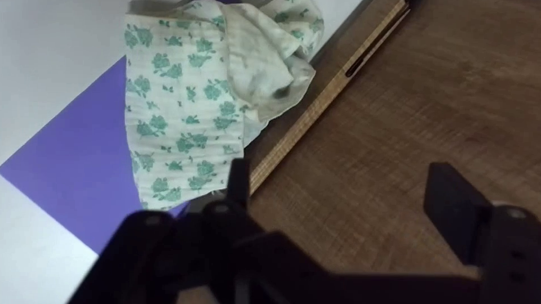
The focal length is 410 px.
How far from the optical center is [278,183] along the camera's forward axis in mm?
351

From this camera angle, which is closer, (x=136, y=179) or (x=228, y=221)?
(x=228, y=221)

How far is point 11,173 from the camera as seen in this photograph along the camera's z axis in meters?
0.360

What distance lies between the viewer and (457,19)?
29.8 cm

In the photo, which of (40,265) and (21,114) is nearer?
(21,114)

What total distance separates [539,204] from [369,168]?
10.6 centimetres

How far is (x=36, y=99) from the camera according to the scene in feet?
1.145

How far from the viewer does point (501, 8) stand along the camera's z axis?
0.278m

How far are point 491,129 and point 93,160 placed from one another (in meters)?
0.319

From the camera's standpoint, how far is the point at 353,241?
0.280 meters

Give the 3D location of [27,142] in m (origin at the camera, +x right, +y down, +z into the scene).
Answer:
(-0.211, -0.009, 0.356)

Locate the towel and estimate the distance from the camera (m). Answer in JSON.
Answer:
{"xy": [184, 98], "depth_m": 0.374}

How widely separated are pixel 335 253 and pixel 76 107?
0.251 meters

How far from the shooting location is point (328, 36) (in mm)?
402

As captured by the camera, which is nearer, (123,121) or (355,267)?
(355,267)

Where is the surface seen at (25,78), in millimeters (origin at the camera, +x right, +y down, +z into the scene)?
(-206, -62, 343)

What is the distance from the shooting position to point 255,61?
370 mm

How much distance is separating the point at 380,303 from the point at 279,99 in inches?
12.27
